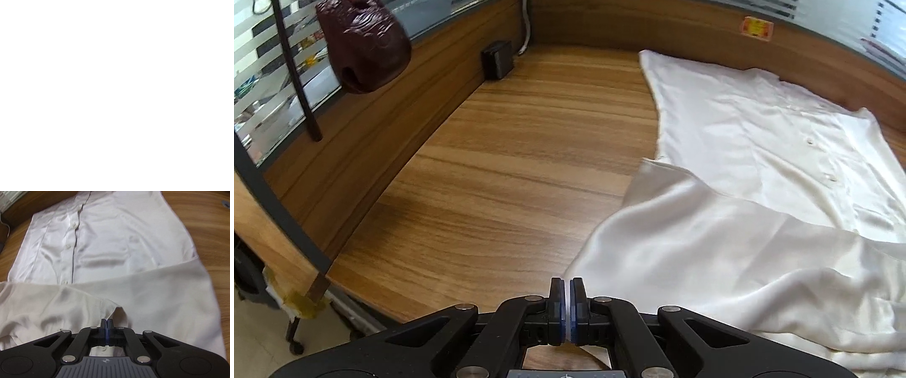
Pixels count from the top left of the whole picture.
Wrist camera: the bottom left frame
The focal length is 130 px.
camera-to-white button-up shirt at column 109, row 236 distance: 26.6 cm
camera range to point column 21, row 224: 50.0 cm
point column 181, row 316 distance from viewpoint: 16.0 cm
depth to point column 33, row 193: 38.0 cm
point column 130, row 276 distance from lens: 20.7 cm
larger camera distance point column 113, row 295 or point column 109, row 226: point column 109, row 226
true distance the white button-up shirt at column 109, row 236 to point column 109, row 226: 3.6 cm
